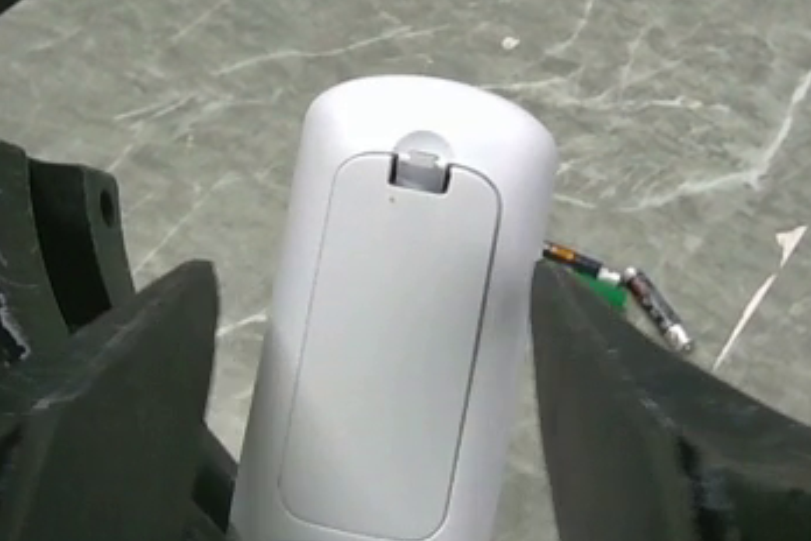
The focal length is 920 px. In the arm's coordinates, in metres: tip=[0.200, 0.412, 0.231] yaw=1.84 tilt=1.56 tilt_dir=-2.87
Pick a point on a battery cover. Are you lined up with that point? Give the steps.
Battery cover: at (374, 339)
Where the gripper would land, going straight down: (368, 285)
Error right in the image ≈ 0.001 m
Error up in the image ≈ -0.008 m
Image right, in the arm's axes = (cos(yaw), sin(yaw)) = (cos(1.84), sin(1.84)) = (-0.266, 0.964)
Image up, in the arm's axes = (-sin(yaw), cos(yaw)) = (-0.964, -0.266)
Move = error right × image right + error up × image up = 0.001 × (-0.266, 0.964) + (-0.008) × (-0.964, -0.266) = (0.007, 0.003) m
Target = tip + move = (0.200, 0.412) + (0.007, 0.003) = (0.207, 0.415) m
Length of the move = √(0.007² + 0.003²) = 0.008 m
Lined up (within 0.02 m)? 0.008 < 0.02, so yes
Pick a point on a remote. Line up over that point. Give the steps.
Remote: at (397, 385)
Where the gripper would land, going straight down: (368, 285)
Error right in the image ≈ 0.005 m
Error up in the image ≈ -0.014 m
Image right, in the arm's axes = (cos(yaw), sin(yaw)) = (cos(1.84), sin(1.84)) = (-0.266, 0.964)
Image up, in the arm's axes = (-sin(yaw), cos(yaw)) = (-0.964, -0.266)
Move = error right × image right + error up × image up = 0.005 × (-0.266, 0.964) + (-0.014) × (-0.964, -0.266) = (0.012, 0.009) m
Target = tip + move = (0.200, 0.412) + (0.012, 0.009) = (0.212, 0.421) m
Length of the move = √(0.012² + 0.009²) = 0.015 m
Already lined up (within 0.02 m)? 0.015 < 0.02, so yes
